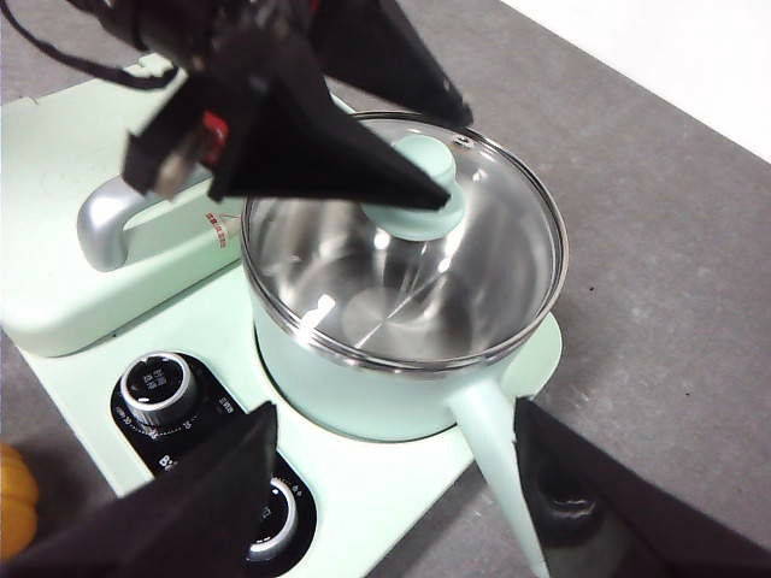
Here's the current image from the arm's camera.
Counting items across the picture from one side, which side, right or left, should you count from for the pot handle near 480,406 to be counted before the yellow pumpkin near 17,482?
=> right
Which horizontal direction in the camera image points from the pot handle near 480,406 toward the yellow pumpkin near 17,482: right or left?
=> left
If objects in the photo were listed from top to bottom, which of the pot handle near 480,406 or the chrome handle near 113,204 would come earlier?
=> the chrome handle
